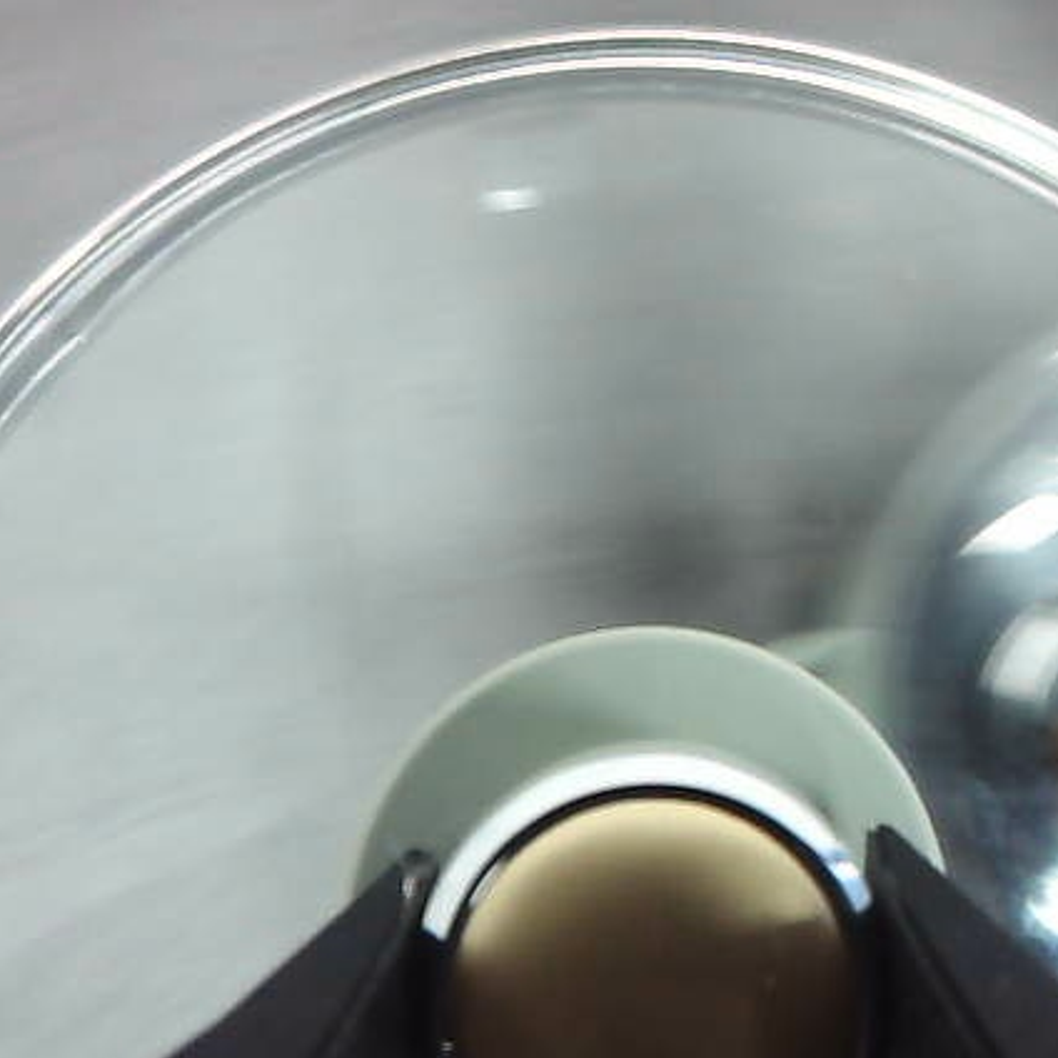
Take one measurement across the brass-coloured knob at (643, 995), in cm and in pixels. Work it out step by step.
True size: about 3.5 cm
Edges: (445, 995), (864, 995)
Size in pixels = 864 - 445 = 419 px
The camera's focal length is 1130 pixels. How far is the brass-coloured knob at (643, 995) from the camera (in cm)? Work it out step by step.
Distance = focal length * true size / size in pixels = 1130 * 3.5 / 419 = 9.4 cm
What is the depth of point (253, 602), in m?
0.43
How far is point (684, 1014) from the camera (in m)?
0.09
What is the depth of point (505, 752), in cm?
11.6
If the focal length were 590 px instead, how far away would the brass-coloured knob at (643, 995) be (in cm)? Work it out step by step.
Distance = focal length * true size / size in pixels = 590 * 3.5 / 419 = 4.9 cm
